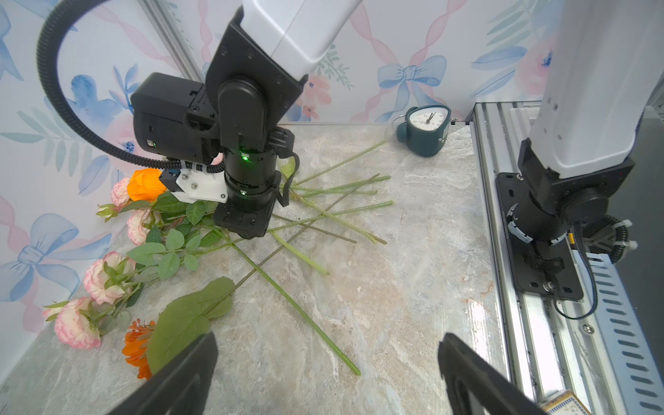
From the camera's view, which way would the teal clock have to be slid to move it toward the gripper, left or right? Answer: left
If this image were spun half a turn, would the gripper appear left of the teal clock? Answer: no
